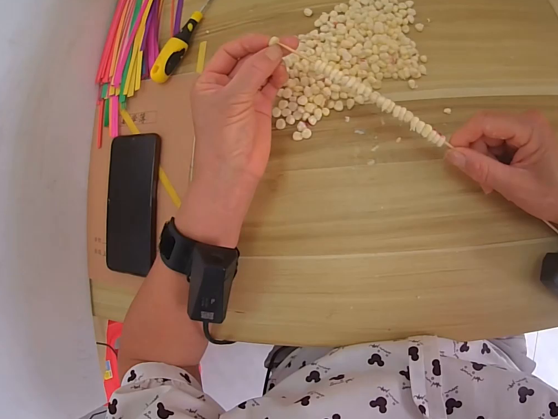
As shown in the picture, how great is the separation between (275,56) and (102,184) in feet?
0.892

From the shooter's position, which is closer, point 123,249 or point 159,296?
point 159,296

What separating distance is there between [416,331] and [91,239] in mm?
394

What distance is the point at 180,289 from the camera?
0.937 feet

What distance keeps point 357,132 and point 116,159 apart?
0.928 feet

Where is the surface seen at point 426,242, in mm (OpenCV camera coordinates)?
(131, 31, 284)

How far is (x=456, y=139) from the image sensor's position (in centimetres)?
23.3

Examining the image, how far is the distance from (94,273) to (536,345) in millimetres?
1215

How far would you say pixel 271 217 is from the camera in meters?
0.329

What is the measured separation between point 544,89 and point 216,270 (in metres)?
0.343

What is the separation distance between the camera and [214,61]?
0.268 metres

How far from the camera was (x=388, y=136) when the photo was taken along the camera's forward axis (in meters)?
0.295

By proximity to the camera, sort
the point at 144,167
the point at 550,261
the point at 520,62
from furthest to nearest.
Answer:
the point at 144,167, the point at 520,62, the point at 550,261

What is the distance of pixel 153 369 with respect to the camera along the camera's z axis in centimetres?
28.4

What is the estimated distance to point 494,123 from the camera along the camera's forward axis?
0.661ft

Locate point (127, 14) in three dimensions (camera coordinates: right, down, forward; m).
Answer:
(-0.220, -0.263, 0.382)

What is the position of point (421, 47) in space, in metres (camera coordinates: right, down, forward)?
(0.137, -0.159, 0.283)

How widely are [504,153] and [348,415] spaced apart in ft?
0.811

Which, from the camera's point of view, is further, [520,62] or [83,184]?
[83,184]

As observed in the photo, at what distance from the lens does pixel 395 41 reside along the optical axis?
28.0 cm

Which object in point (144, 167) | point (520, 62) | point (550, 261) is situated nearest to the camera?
point (550, 261)

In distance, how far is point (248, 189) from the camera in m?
0.276
